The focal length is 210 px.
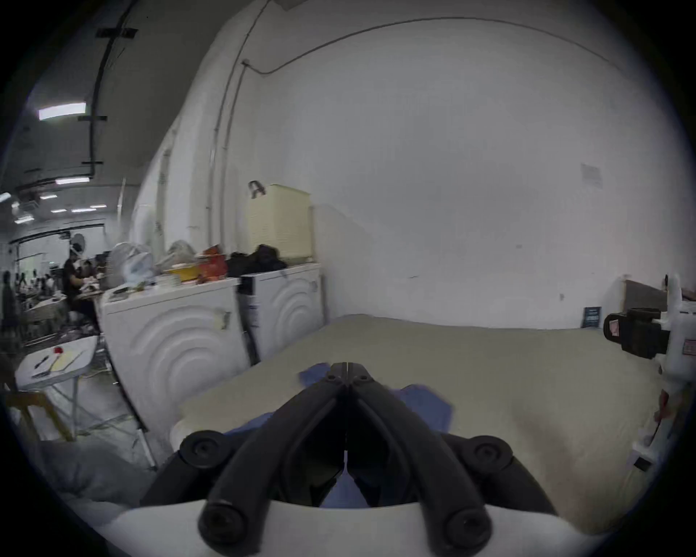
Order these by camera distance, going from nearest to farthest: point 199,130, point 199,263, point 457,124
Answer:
point 199,263 < point 457,124 < point 199,130

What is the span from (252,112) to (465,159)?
2069 mm

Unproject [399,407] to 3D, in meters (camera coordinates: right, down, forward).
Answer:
(0.020, 0.050, 0.069)

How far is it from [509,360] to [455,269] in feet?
1.99

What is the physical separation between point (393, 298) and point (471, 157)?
100.9 cm

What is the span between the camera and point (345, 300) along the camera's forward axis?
1449 millimetres

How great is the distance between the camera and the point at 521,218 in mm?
857

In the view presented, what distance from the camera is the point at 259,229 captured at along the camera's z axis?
1.15 metres

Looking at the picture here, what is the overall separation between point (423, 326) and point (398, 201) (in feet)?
2.48

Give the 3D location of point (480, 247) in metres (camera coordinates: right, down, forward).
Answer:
(0.745, -0.178, 1.002)

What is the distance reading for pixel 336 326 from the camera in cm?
112.9

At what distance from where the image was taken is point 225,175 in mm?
1476

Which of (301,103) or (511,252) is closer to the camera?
(511,252)

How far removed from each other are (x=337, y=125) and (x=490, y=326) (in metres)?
1.71

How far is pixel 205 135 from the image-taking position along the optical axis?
1.21m

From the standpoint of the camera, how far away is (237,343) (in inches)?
30.98

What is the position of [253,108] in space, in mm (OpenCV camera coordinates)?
(-1004, -1801, 1524)

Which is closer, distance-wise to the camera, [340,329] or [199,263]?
[199,263]

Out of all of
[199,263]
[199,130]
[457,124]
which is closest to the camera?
[199,263]

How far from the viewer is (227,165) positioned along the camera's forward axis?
4.841 ft

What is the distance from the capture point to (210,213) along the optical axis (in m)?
1.42

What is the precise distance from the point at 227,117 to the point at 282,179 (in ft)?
3.12

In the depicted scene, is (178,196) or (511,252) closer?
(511,252)
